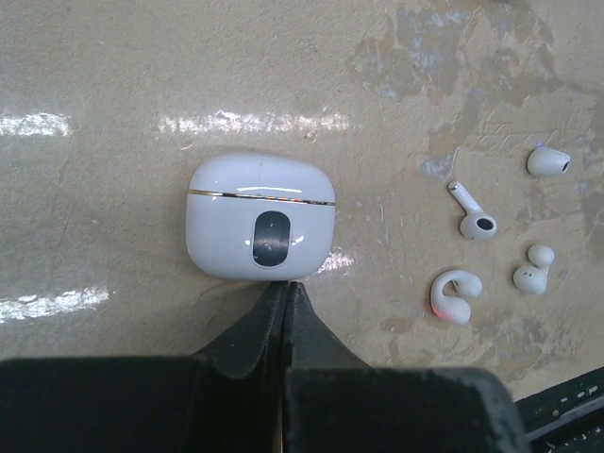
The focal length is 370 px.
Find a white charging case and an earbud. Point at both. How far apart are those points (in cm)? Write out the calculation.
White charging case: at (260, 209), depth ≈ 12.1 cm
Earbud: at (451, 309), depth ≈ 17.3 cm
Offset in the image plane ≈ 9.4 cm
Depth offset = 17.3 - 12.1 = 5.2 cm
Distance = √(offset in the image plane² + depth offset²) = √(9.4² + 5.2²) = 10.7 cm
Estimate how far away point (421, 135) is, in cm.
17.0
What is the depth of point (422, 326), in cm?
18.3
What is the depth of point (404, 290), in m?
0.176
